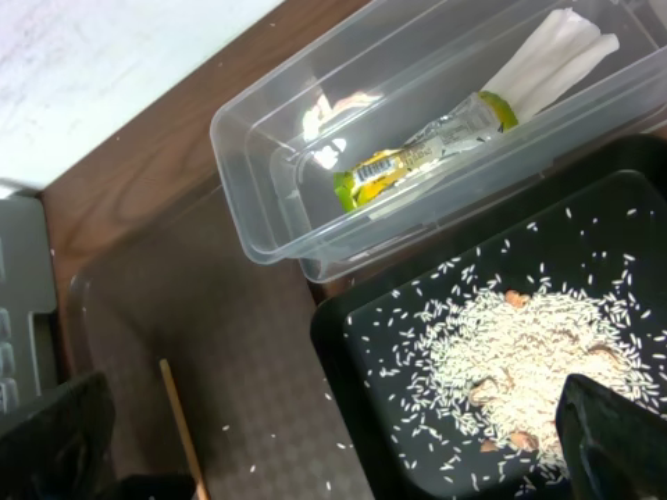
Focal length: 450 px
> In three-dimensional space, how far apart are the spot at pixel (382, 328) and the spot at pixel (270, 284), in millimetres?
About 114mm apart.
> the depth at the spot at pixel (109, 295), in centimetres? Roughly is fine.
I'd say 50cm.
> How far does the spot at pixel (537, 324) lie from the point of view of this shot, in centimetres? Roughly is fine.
The camera is 31cm from the spot at pixel (537, 324).
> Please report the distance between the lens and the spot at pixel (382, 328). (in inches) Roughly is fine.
That's 14in.
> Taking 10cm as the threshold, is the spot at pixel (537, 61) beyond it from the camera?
yes
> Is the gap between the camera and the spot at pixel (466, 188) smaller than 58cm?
yes
